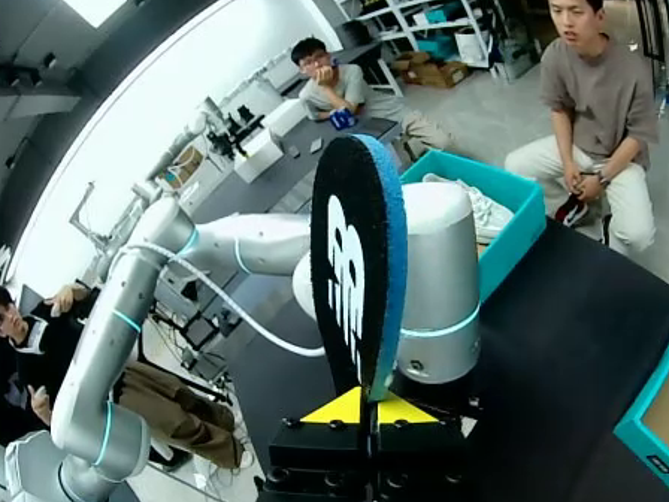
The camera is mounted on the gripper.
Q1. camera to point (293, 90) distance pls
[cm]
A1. 394.4 cm

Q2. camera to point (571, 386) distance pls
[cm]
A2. 41.0 cm

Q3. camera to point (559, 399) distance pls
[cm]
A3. 41.1 cm

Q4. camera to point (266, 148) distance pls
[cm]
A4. 192.3 cm

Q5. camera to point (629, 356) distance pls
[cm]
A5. 35.9 cm

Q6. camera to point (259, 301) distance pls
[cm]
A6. 113.0 cm

